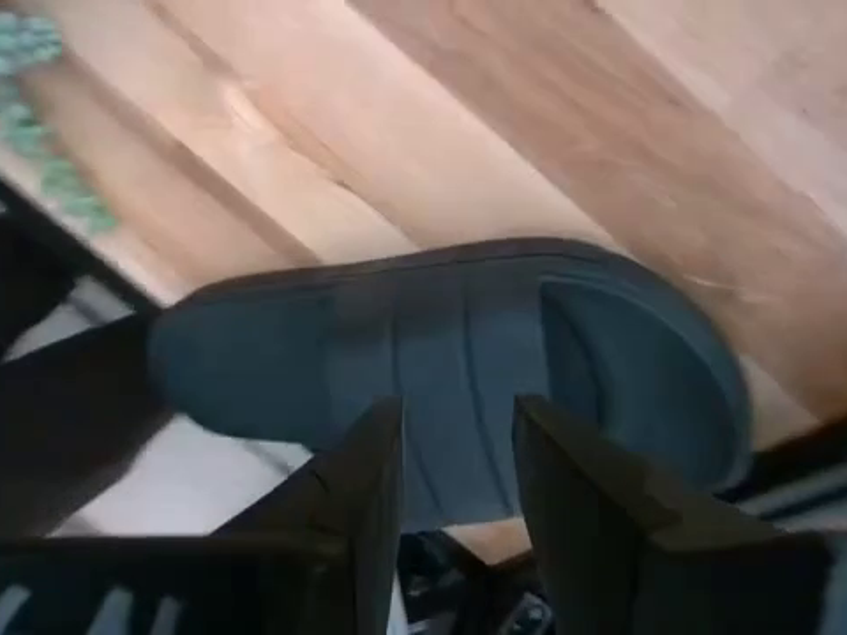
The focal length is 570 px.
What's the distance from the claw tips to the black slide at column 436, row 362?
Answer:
Around 7.1 centimeters.
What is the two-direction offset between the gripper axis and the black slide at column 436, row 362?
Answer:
Left: 0.3 centimeters; down: 2.1 centimeters.
